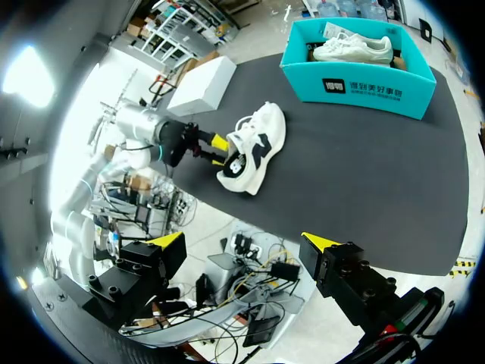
(1) True or false: from the camera, it is false that the teal shoebox at pixel (332, 83) is right of the white shoebox at pixel (199, 92)?
Solution: False.
(2) If I want to set a napkin beside the shoe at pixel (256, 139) on the side away from the teal shoebox at pixel (332, 83), which side of the shoe is that in the image, left or right?
Solution: Left.
(3) A rope from the camera is just long enough to reach the white shoebox at pixel (199, 92). Would it reach the shoe too?
Solution: Yes.
